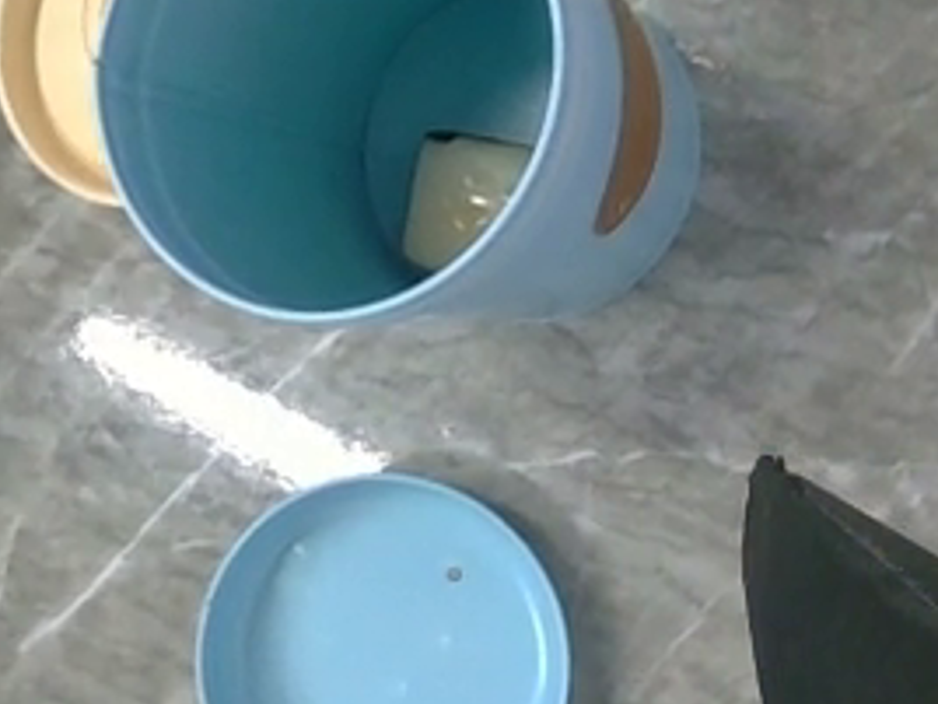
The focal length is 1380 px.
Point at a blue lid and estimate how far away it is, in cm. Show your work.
Pixel: (383, 628)
Endpoints: (202, 693), (566, 641)
Span in pixels = √((566 − 202)² + (693 − 641)²) = 368 px
Real span ≈ 11.1 cm
Depth = focal length × real span / span in pixels = 1380 × 11.1 / 368 = 41.6 cm
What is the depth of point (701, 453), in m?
0.406
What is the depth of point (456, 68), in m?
0.428
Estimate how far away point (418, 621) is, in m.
0.430
